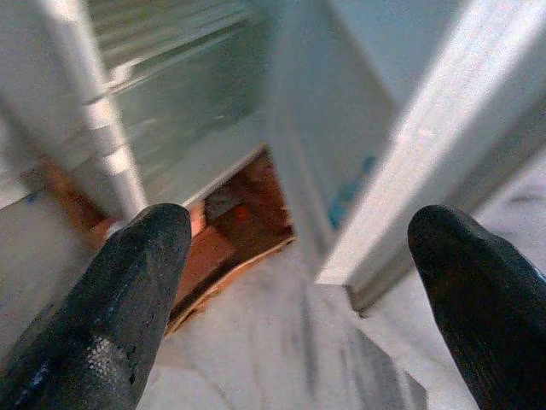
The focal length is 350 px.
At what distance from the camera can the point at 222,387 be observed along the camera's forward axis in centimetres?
73.3

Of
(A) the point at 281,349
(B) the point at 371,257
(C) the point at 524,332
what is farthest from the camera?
(A) the point at 281,349

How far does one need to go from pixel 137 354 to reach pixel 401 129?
0.845 ft

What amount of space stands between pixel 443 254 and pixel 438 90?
20.0 cm

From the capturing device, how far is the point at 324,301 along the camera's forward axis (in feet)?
2.822

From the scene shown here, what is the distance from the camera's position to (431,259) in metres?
0.091

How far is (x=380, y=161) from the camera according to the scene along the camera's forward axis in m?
0.308

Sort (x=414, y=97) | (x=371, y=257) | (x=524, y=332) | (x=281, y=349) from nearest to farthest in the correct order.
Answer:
(x=524, y=332) < (x=414, y=97) < (x=371, y=257) < (x=281, y=349)

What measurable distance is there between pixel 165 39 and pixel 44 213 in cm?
62.9

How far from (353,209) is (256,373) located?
1.797ft

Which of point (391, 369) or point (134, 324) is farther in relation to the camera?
point (391, 369)

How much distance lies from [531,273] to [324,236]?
39.3 centimetres

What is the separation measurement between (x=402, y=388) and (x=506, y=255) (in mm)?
851

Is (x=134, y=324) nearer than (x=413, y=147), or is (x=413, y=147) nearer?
(x=134, y=324)

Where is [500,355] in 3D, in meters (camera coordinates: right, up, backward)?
(0.043, -0.029, -0.065)

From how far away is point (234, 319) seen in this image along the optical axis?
80.9 cm

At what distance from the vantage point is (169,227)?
8.5 centimetres

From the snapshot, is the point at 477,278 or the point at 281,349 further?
the point at 281,349

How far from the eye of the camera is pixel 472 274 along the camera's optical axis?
0.073 meters

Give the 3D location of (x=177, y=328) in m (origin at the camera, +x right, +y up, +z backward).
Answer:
(-0.211, -0.279, -0.765)

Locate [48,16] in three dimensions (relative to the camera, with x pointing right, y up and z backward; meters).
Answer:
(-0.176, 0.145, -0.272)

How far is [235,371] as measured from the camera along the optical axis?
0.750 metres

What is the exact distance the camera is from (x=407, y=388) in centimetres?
77.8
